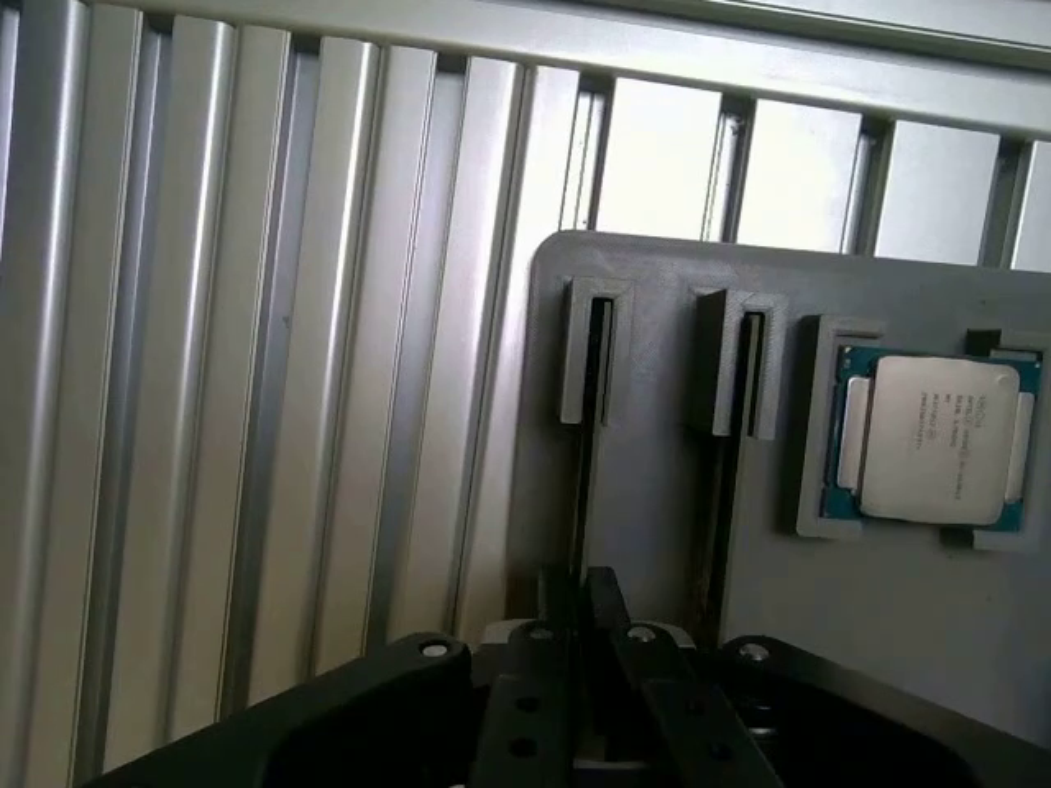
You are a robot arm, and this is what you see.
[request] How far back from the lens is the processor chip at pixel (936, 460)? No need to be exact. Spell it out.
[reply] Sixteen centimetres.
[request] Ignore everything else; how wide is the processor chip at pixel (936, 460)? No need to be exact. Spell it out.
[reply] Four centimetres.
